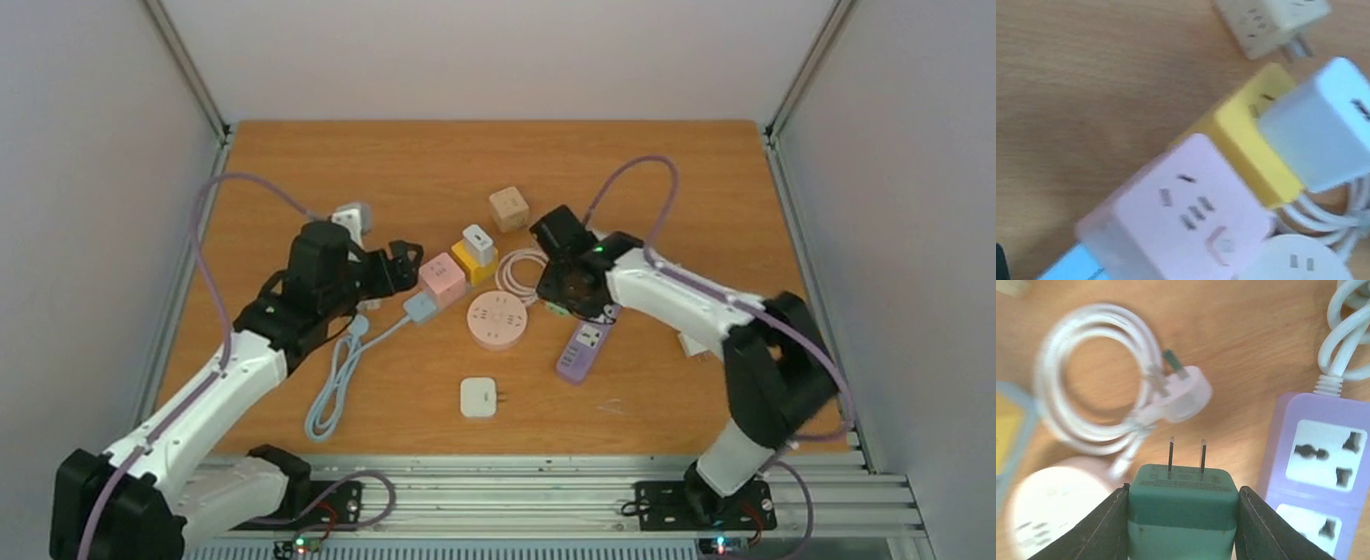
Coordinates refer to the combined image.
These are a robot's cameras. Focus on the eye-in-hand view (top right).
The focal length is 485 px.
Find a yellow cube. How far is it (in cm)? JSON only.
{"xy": [1242, 124], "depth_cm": 24.1}
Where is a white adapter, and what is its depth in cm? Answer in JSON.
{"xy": [1334, 124], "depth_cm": 20.8}
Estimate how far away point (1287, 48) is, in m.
0.401
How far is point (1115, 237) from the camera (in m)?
0.202
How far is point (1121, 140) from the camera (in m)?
0.301
